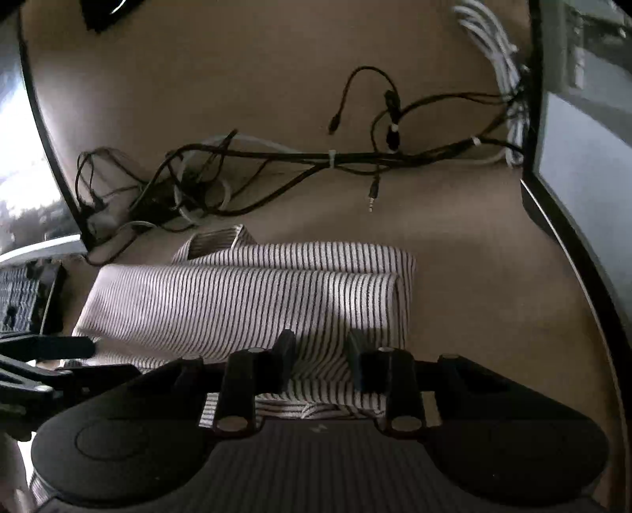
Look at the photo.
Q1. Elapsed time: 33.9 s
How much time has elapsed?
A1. 33.9 seconds

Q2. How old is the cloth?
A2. I can't tell its age from a photo.

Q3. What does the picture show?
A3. A wide-angle view over a black gripper shows a folded striped cloth on a plain surface, with tangled cables behind it and screen-like objects at both sides.

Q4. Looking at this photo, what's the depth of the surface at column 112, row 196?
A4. I'd say 0.406 metres.

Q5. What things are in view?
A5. A folded striped cloth, black and white cables, screen-like objects at the sides, part of what looks like a keyboard, and black gripper parts.

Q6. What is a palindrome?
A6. A palindrome is a word or phrase that reads the same forwards and backwards.

